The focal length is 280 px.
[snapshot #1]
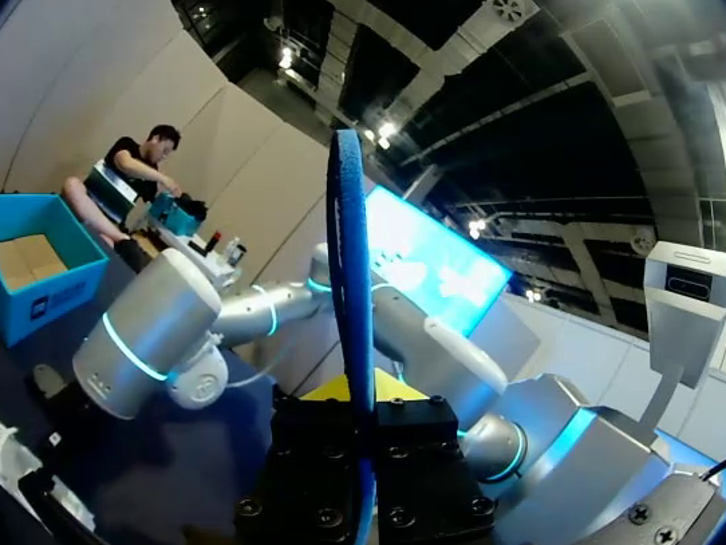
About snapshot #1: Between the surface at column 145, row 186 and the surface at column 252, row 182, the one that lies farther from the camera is the surface at column 252, row 182.
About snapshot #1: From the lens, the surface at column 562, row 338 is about 6.5 feet away.
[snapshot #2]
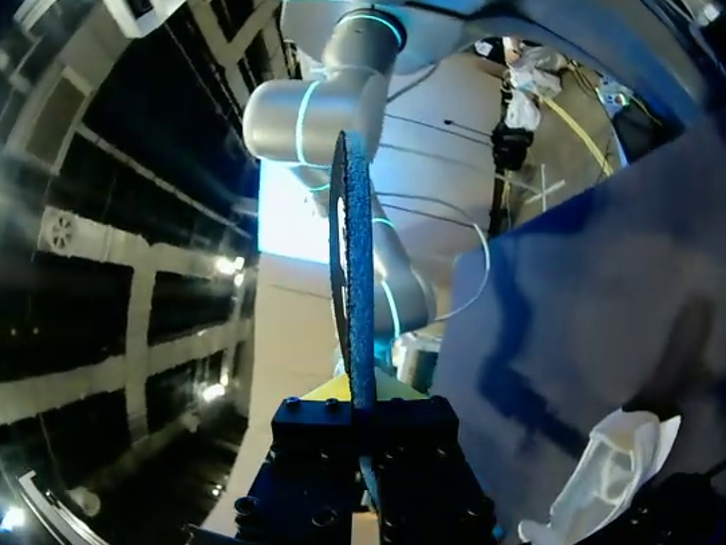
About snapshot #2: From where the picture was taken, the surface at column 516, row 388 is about 1.6 feet away.
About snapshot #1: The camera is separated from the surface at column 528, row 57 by 7.3 feet.
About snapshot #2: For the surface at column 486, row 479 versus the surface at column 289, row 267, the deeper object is the surface at column 289, row 267.
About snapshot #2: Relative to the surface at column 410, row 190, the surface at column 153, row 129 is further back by 2.5 feet.
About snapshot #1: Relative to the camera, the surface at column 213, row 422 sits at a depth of 1.9 feet.
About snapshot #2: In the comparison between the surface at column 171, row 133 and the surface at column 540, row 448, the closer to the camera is the surface at column 540, row 448.
